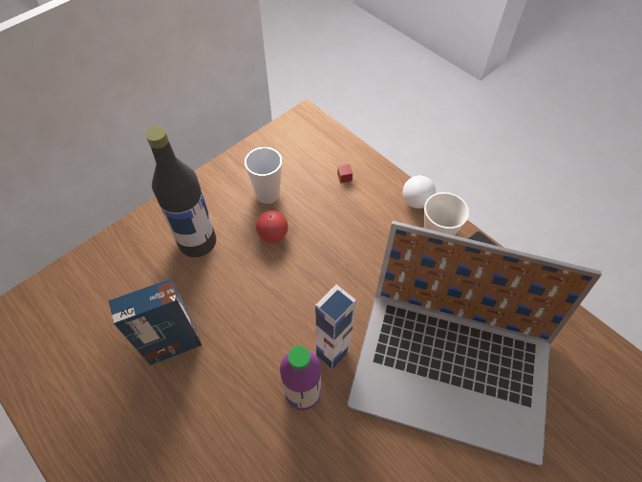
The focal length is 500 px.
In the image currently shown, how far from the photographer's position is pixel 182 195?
82.6 cm

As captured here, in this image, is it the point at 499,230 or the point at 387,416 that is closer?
the point at 387,416

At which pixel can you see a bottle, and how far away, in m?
(301,378), 0.714 m

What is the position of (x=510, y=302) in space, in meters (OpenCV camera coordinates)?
(0.313, 0.102, 0.833)

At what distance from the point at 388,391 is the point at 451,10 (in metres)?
2.004

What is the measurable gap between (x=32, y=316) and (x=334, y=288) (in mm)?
585

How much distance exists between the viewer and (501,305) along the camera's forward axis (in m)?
0.844

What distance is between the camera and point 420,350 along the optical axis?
87.1cm

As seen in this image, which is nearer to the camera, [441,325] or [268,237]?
[441,325]

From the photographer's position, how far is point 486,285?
821 mm

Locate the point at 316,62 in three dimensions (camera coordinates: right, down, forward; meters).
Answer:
(-0.021, -0.876, 2.477)

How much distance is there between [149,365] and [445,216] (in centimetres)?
62.3

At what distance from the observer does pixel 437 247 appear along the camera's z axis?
79.2cm

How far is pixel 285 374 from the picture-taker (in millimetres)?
725

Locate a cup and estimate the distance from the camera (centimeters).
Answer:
[265,165], 103.2 centimeters

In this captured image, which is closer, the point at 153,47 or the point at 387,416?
the point at 387,416

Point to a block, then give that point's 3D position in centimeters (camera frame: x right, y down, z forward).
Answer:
(345, 173), at (5.1, -14.2, 106.2)

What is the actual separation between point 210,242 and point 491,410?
0.581 meters

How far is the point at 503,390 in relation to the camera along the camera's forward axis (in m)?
0.833

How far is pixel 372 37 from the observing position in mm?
2580
